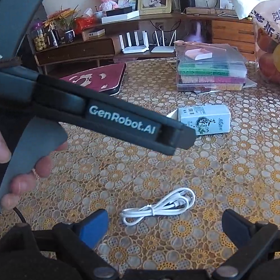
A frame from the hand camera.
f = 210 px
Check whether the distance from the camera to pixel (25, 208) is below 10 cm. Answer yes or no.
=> No.
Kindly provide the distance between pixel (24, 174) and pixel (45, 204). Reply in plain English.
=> It comes to 12.6 cm.
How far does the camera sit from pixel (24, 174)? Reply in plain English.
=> Somewhere near 13.7 cm.
